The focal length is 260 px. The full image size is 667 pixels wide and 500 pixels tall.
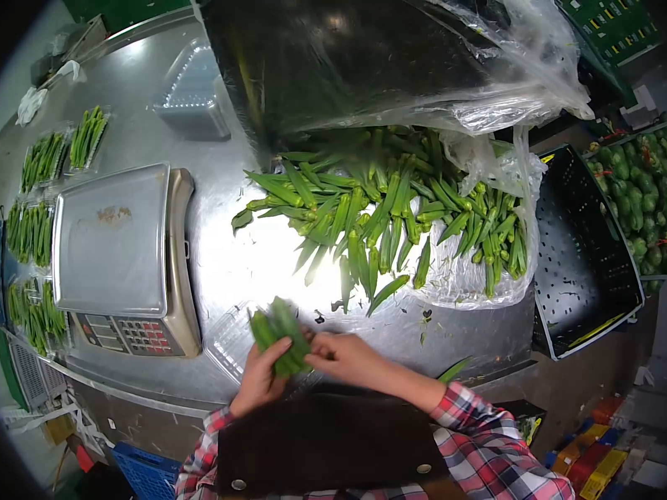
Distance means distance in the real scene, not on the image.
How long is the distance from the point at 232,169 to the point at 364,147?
0.250m

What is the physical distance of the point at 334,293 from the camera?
451 mm

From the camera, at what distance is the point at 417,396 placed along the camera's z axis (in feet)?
0.957

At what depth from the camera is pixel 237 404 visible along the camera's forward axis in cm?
29.2

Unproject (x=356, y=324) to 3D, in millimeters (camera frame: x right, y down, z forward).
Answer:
(41, 136, 453)

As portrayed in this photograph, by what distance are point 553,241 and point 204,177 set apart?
1.091 metres

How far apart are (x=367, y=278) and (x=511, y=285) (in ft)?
1.137

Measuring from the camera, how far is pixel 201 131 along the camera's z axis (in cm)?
42.9

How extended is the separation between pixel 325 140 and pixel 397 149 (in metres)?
0.135

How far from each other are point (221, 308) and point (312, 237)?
0.211 meters

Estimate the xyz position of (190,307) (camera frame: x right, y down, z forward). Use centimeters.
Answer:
(-24.6, 9.6, 38.1)

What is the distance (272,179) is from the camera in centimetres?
41.1

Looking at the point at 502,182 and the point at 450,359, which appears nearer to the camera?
the point at 502,182

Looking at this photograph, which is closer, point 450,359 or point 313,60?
point 313,60

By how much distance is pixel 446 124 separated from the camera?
23.7cm

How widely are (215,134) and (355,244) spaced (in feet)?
1.158

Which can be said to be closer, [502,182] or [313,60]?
[313,60]

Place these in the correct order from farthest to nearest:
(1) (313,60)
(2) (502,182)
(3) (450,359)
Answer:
(3) (450,359)
(2) (502,182)
(1) (313,60)

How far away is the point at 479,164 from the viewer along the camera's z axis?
14.03 inches

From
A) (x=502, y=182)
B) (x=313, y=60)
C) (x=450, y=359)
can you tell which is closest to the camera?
(x=313, y=60)

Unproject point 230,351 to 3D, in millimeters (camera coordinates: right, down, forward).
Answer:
(-191, 183, 417)

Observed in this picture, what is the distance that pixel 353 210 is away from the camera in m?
0.435

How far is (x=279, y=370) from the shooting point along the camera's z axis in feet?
1.122
